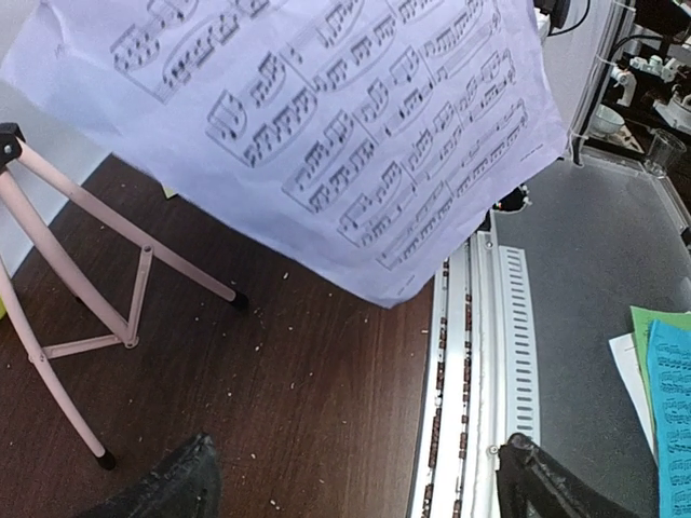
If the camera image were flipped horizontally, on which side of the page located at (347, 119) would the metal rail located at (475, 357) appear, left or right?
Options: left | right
left
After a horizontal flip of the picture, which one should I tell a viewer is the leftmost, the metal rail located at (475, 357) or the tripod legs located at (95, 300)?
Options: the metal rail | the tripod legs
the metal rail
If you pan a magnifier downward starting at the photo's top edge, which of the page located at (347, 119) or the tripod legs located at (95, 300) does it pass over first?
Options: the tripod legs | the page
the page
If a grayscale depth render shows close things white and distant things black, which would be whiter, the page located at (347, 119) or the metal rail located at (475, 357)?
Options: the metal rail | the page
the page
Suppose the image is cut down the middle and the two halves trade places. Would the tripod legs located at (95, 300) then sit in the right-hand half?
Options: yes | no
yes
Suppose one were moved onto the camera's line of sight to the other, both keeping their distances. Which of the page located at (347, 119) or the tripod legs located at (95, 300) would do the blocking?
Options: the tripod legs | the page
the page
